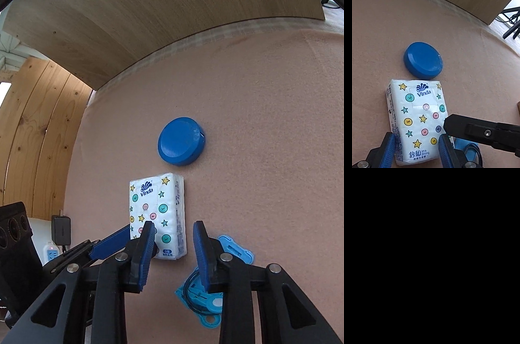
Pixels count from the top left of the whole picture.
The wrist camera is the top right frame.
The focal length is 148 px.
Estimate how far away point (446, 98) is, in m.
0.182
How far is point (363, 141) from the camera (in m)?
0.122
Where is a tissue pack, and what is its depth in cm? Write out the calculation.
Location: (417, 121)
Opposite edges: (413, 80), (424, 162)
Span in the image = √((424 - 413)² + (162 - 80)²) = 83 px
Physical span ≈ 7.0 cm
Depth = focal length × physical span / span in the image = 148 × 7.0 / 83 = 12.5 cm
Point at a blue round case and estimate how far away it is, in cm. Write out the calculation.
Location: (423, 64)
Opposite edges: (408, 46), (437, 75)
Span in the image = √((437 - 408)² + (75 - 46)²) = 41 px
Physical span ≈ 4.9 cm
Depth = focal length × physical span / span in the image = 148 × 4.9 / 41 = 17.7 cm
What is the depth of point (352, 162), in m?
0.110
